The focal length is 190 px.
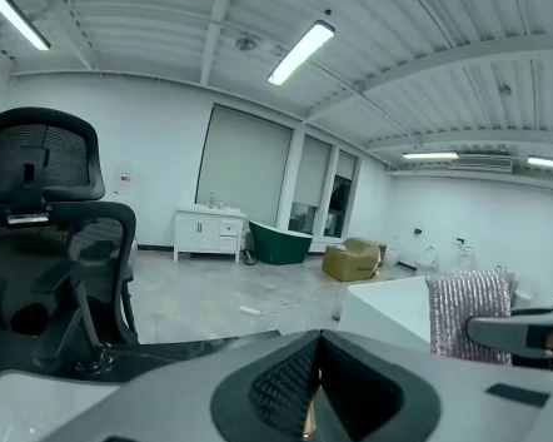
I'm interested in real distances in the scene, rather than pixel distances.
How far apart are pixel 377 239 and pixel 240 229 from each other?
3863 mm

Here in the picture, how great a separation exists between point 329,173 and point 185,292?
3601mm

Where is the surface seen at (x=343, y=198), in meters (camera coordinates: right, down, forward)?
(1.643, -0.586, 4.486)

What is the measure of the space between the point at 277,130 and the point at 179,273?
294.2cm

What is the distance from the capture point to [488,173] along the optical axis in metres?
2.29

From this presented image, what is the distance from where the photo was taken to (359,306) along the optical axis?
1039 millimetres

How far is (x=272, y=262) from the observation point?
122.94 inches

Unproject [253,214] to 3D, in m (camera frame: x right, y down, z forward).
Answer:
(-0.440, -0.120, 3.631)

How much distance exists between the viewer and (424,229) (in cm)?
370.7

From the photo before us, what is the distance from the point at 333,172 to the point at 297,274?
8.322ft

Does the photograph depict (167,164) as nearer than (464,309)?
No

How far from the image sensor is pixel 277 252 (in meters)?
3.08

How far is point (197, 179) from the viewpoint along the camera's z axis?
3.08 meters

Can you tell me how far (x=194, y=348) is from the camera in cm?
33.0

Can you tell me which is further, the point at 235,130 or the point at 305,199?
the point at 305,199

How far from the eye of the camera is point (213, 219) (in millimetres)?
2784

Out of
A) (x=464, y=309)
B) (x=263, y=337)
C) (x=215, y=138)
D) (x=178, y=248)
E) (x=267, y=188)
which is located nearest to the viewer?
(x=464, y=309)

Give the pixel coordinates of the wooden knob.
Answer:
[310,421]
